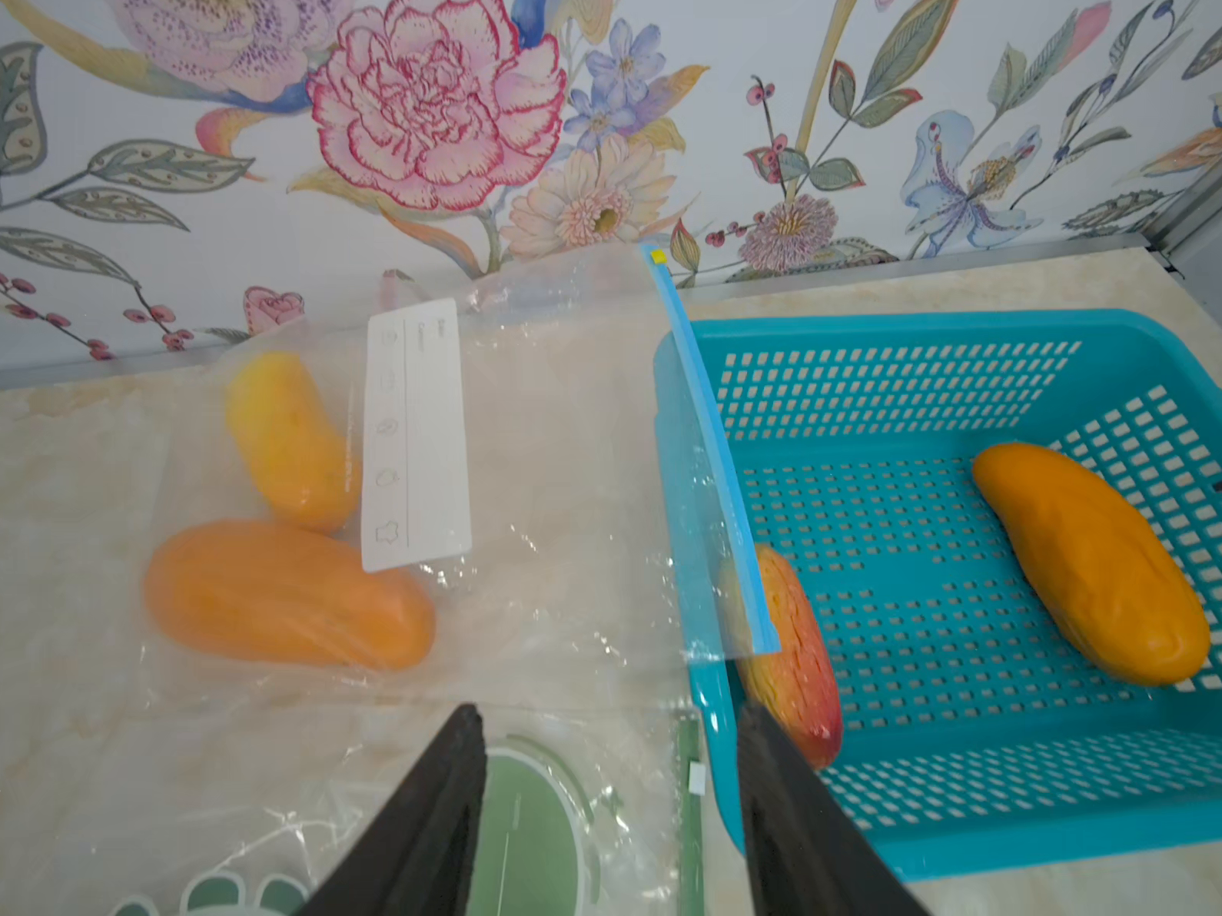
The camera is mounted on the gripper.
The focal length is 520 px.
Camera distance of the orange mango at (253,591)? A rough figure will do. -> approx. 0.26 metres
